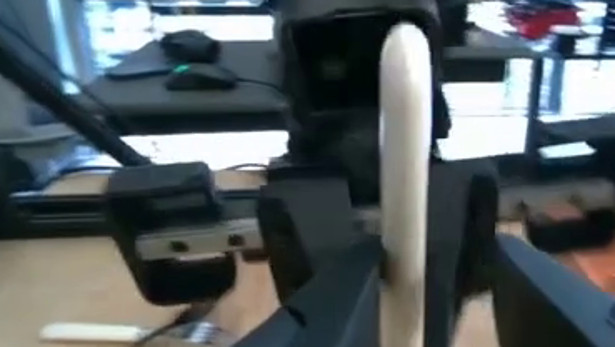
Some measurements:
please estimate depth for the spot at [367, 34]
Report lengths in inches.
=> Approx. 6.7 inches
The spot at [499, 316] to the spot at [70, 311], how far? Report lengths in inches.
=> Approx. 19.2 inches
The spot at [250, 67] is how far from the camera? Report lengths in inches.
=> Approx. 42.2 inches
